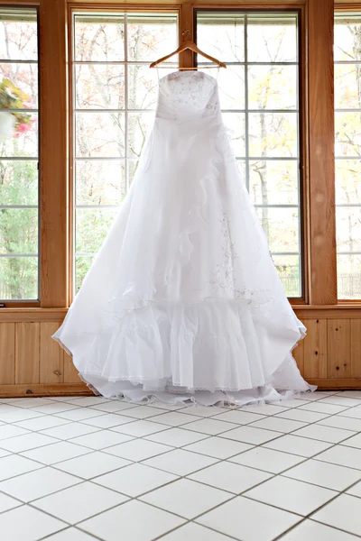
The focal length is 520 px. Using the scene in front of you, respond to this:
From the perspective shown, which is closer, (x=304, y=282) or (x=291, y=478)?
(x=291, y=478)

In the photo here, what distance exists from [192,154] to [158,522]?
6.46 feet

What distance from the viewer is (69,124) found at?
3068mm

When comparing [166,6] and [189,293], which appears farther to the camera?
[166,6]

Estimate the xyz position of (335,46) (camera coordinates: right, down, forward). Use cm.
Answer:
(94, -137, 317)

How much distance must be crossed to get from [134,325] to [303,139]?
5.00 ft

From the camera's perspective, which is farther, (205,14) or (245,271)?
(205,14)

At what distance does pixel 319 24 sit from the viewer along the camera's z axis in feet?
10.0

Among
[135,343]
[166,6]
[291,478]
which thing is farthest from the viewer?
[166,6]

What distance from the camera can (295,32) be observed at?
3.18 m

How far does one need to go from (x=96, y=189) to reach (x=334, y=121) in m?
1.48

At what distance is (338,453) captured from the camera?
190 centimetres

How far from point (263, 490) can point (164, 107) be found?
212cm

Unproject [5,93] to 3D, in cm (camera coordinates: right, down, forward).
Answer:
(-102, -104, 305)

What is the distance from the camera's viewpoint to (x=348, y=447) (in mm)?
1974

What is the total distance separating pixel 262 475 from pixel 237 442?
1.19ft

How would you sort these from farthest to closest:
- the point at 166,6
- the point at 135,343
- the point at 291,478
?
the point at 166,6, the point at 135,343, the point at 291,478

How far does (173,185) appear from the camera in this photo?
110 inches

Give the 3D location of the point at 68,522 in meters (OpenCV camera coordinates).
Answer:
(-0.29, 0.66, 1.36)

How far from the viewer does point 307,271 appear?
122 inches

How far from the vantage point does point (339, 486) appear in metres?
1.59

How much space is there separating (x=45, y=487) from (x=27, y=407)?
115 cm

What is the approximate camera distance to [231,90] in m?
3.18
